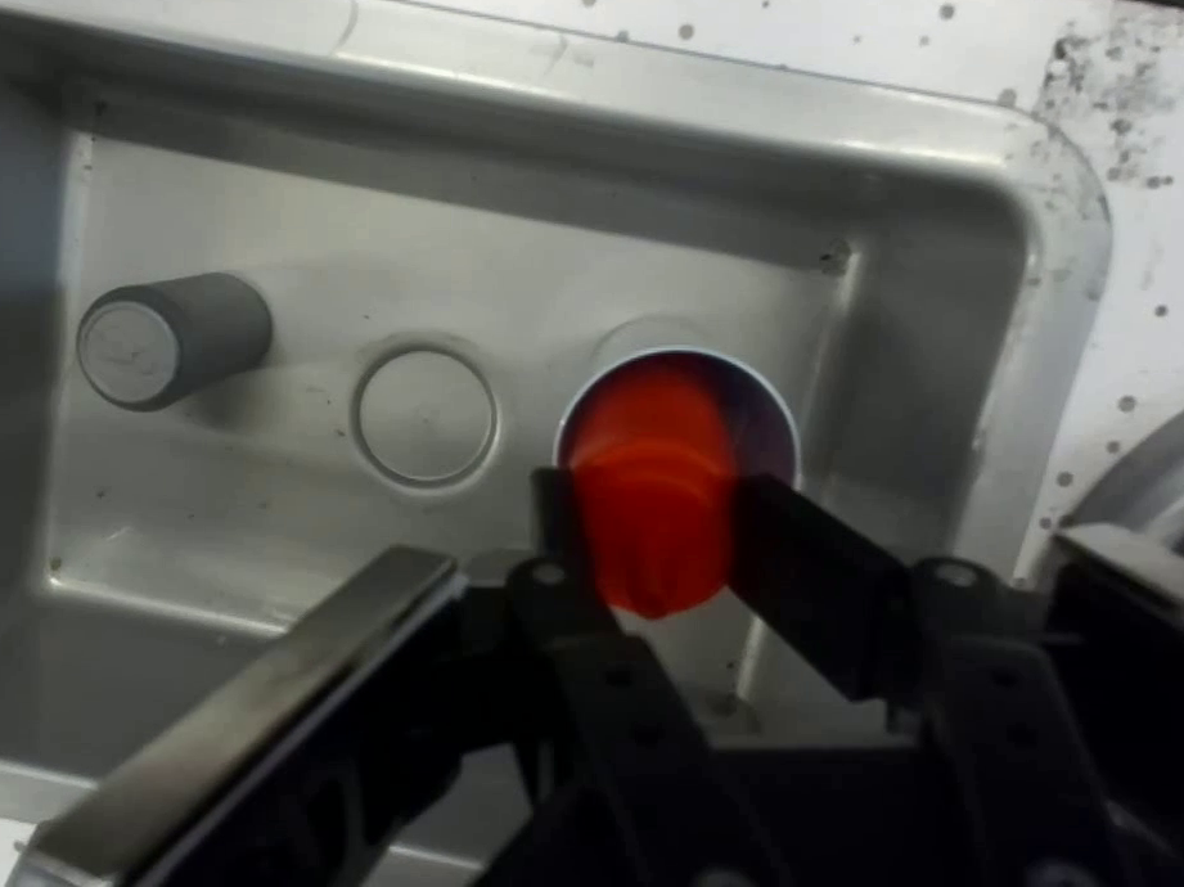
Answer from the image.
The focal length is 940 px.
* **the squeeze bottle at (653,526)/the grey cylinder at (174,341) closer to camera:** squeeze bottle
* **the sink at (462,53) z-depth (inches):** 7
* **d(the sink at (462,53), the squeeze bottle at (653,526)) (inches):** 4
* **the grey cylinder at (174,341)_width (inches):** 1
